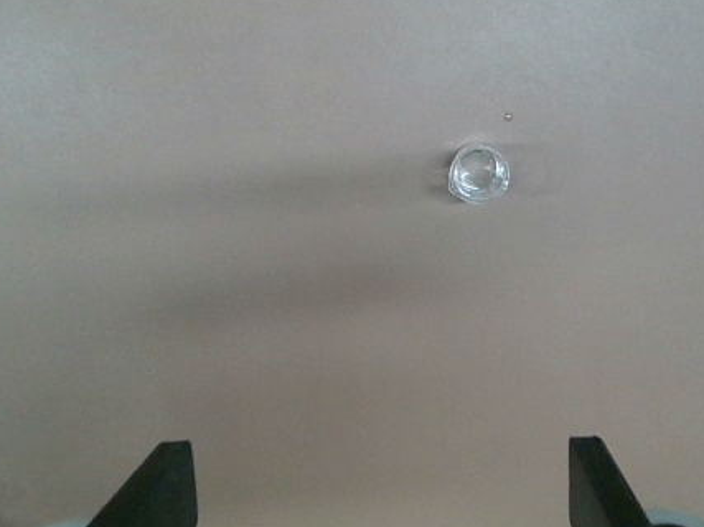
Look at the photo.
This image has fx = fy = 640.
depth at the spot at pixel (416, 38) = 0.558 m
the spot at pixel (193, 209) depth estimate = 0.632 m
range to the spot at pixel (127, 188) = 0.635 m
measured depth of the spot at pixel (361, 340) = 0.645 m
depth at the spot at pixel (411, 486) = 0.682 m
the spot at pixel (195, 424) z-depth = 0.695 m
